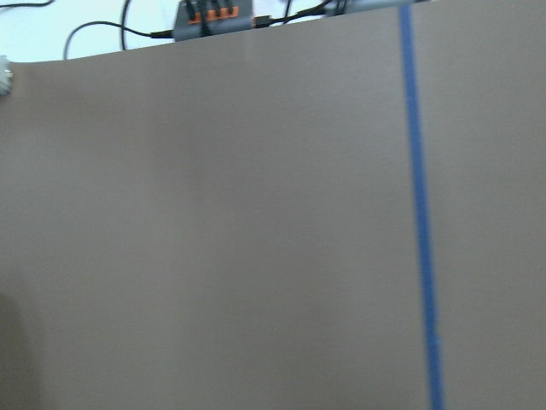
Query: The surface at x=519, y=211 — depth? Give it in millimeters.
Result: About 298 millimeters
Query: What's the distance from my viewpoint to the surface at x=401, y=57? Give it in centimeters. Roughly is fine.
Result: About 33 centimeters
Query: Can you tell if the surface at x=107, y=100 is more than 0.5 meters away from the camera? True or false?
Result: False
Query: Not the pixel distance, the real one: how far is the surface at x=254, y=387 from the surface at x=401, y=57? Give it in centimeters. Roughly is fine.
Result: About 29 centimeters
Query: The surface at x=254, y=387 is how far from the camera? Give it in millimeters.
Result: About 308 millimeters
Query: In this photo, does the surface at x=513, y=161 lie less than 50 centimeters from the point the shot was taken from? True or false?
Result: True
